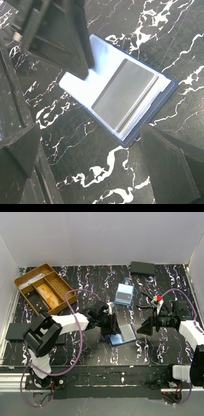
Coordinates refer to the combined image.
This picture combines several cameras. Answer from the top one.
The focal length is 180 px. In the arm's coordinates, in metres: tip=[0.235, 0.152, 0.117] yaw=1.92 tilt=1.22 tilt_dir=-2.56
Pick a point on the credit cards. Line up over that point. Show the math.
Credit cards: at (124, 93)
Going straight down, the gripper lands at: (132, 137)
Gap right in the picture ≈ -0.004 m
Gap up in the picture ≈ 0.056 m
Picture right, in the arm's axes = (cos(yaw), sin(yaw)) = (cos(1.92), sin(1.92)) = (-0.342, 0.940)
Picture up, in the arm's axes = (-sin(yaw), cos(yaw)) = (-0.940, -0.342)
Move = gap right · picture right + gap up · picture up = -0.004 · (-0.342, 0.940) + 0.056 · (-0.940, -0.342) = (-0.051, -0.023) m
Target = tip + move = (0.235, 0.152) + (-0.051, -0.023) = (0.184, 0.129) m
Distance to move = √((-0.051)² + (-0.023)²) = 0.056 m
Already lined up (within 0.02 m)? 0.056 ≥ 0.02, so no
